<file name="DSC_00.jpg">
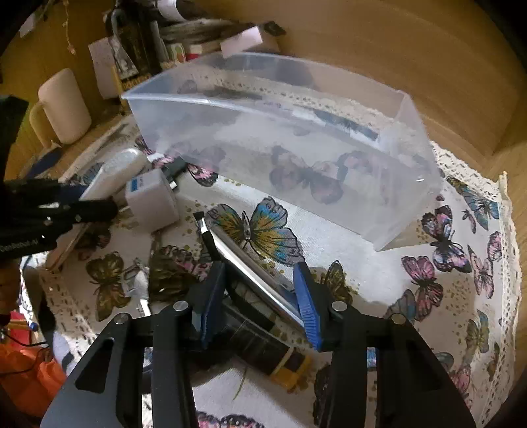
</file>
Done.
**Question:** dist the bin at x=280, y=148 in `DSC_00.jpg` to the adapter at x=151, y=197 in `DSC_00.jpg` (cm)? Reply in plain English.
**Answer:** The estimated distance from the adapter at x=151, y=197 in `DSC_00.jpg` to the bin at x=280, y=148 in `DSC_00.jpg` is 8.9 centimeters.

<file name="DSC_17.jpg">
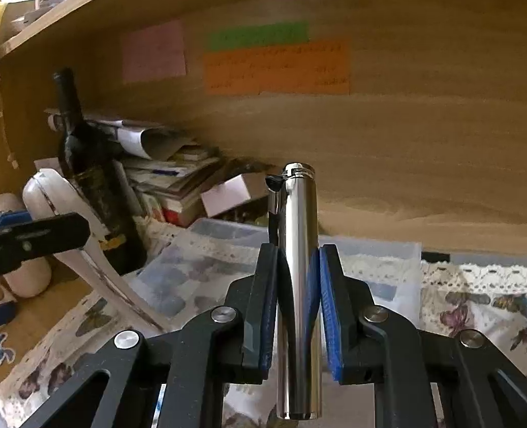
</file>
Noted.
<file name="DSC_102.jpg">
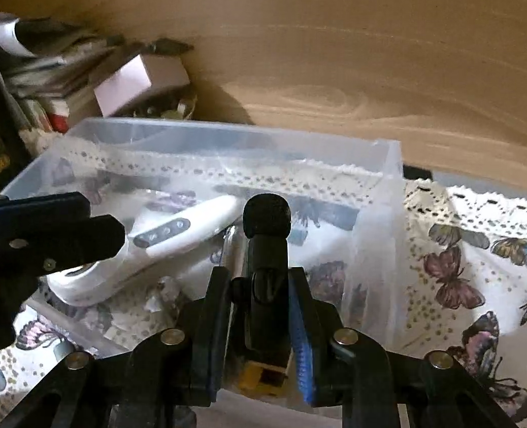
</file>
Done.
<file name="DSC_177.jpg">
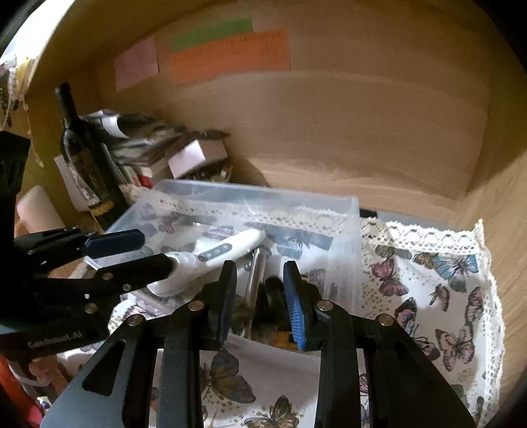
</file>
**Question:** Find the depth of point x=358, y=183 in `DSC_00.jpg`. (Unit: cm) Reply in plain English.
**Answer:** The distance between the camera and point x=358, y=183 in `DSC_00.jpg` comes out to 10.4 centimeters.

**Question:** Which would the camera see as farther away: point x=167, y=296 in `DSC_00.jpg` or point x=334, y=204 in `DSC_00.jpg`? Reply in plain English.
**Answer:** Of point x=167, y=296 in `DSC_00.jpg` and point x=334, y=204 in `DSC_00.jpg`, the one farther from the camera is point x=334, y=204 in `DSC_00.jpg`.

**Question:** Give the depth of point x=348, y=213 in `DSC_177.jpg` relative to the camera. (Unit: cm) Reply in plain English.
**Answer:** The camera depth at point x=348, y=213 in `DSC_177.jpg` is 20.5 centimeters.

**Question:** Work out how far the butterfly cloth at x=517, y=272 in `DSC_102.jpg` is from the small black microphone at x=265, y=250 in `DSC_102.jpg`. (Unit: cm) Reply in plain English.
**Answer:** The straight-line distance between the butterfly cloth at x=517, y=272 in `DSC_102.jpg` and the small black microphone at x=265, y=250 in `DSC_102.jpg` is 20.3 centimeters.

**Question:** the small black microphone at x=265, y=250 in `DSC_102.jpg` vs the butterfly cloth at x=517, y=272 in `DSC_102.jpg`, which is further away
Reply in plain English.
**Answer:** Between the small black microphone at x=265, y=250 in `DSC_102.jpg` and the butterfly cloth at x=517, y=272 in `DSC_102.jpg`, the one lying at greater depth is the butterfly cloth.

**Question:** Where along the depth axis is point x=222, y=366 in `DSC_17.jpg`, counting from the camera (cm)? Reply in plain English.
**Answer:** The distance between the lens and point x=222, y=366 in `DSC_17.jpg` is 7.1 centimeters.

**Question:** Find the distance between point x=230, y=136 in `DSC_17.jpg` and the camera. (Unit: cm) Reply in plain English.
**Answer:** Point x=230, y=136 in `DSC_17.jpg` appears at a camera distance of 44.2 centimeters.

